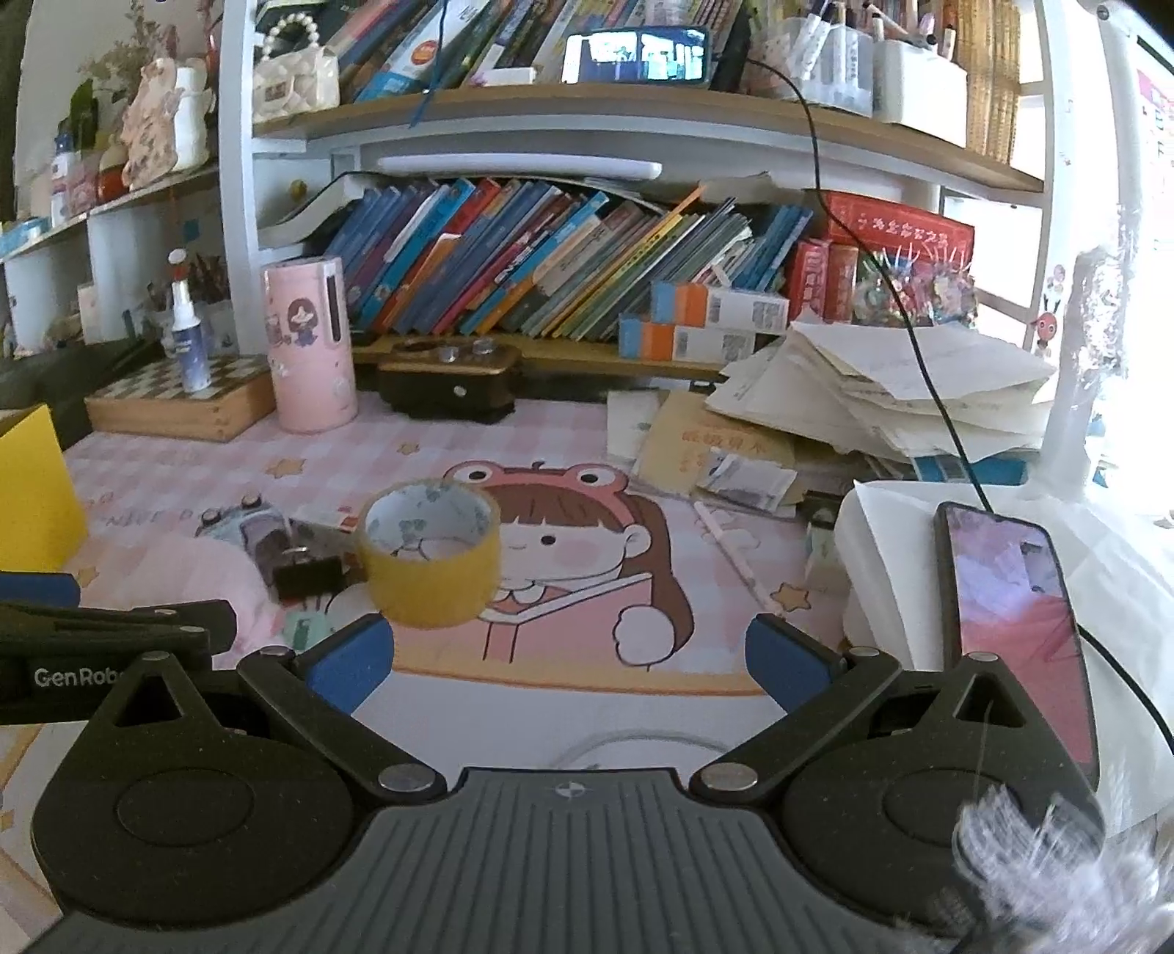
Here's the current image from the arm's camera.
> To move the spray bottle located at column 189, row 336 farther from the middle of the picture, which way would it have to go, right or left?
left
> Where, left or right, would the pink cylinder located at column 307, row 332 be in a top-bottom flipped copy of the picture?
left
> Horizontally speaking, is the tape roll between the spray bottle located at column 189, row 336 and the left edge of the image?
no
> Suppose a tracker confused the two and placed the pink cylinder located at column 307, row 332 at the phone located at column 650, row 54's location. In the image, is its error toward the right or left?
right
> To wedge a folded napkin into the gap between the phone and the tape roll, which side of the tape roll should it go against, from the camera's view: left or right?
right
